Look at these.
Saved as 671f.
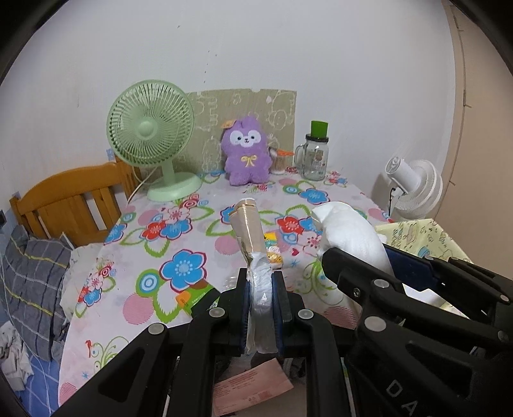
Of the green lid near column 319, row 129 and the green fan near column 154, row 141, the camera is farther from the green lid.
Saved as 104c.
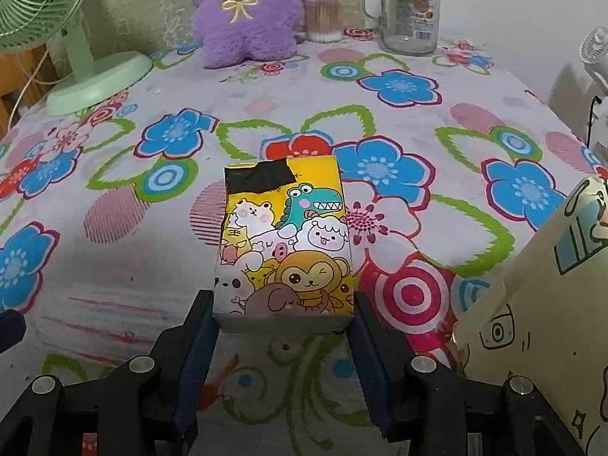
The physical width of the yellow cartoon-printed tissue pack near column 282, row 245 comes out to 47 millimeters.
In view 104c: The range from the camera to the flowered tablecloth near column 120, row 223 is 208 millimeters.
